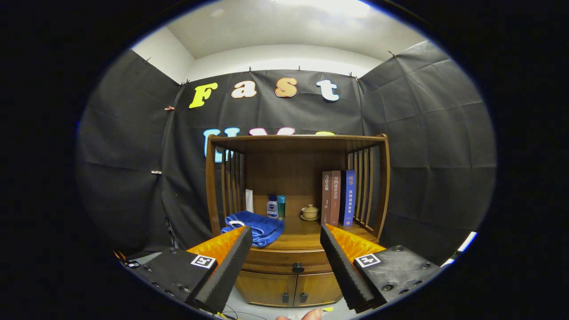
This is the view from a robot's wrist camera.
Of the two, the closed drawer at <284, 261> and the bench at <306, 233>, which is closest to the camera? the closed drawer
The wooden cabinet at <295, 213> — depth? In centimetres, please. 72.1 centimetres
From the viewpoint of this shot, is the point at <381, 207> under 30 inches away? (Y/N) Y
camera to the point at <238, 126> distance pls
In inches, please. 43.2 inches
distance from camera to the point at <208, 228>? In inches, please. 40.7 inches
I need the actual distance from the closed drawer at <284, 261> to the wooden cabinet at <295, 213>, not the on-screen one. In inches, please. 14.4 inches
